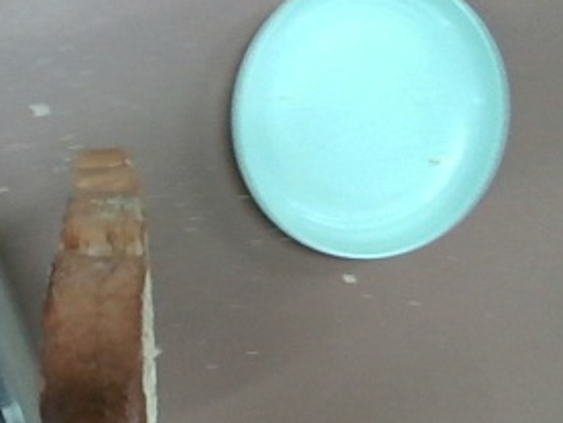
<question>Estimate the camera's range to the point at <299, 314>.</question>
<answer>0.585 metres</answer>
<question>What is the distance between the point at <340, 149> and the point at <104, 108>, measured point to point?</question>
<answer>0.169 metres</answer>
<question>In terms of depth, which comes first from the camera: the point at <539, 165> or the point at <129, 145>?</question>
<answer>the point at <129, 145></answer>
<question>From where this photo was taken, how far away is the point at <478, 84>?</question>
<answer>0.583 metres</answer>
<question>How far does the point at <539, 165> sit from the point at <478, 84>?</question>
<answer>0.092 metres</answer>
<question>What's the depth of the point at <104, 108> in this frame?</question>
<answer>0.512 metres</answer>
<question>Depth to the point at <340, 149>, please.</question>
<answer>0.569 metres</answer>
